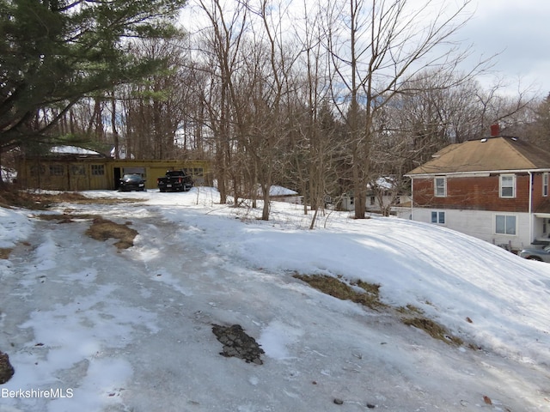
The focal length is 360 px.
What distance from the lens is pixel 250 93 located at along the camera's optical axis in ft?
39.4

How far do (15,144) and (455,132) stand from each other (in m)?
38.6

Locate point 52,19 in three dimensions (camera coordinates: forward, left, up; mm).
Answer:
(8227, 5148, 4331)

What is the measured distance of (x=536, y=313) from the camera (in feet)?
19.0

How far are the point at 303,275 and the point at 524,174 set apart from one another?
67.4 ft

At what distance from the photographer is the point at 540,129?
34.4 meters

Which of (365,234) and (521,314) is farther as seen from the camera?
(365,234)

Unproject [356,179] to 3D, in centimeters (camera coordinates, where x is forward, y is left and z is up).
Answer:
(1260, -288, 93)

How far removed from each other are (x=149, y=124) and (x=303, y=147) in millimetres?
28666

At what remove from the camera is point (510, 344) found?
15.3ft

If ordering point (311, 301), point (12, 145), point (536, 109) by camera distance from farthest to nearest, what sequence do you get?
point (536, 109) > point (12, 145) > point (311, 301)

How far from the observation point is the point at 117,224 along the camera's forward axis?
871 centimetres

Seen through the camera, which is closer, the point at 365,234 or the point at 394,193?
the point at 365,234

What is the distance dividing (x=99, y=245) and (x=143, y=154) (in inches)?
1299

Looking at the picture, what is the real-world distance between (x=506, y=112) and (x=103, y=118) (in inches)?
1696

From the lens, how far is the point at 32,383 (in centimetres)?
265

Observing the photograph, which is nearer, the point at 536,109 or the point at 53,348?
the point at 53,348

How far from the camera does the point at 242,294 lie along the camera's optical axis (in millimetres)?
4895

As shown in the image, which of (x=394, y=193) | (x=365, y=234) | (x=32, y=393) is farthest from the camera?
(x=394, y=193)

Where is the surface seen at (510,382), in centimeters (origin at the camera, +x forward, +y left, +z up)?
(369, -245, -183)

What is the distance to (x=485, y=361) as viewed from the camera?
4.15m

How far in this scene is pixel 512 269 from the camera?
318 inches

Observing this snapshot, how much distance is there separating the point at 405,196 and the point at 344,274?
26842 mm
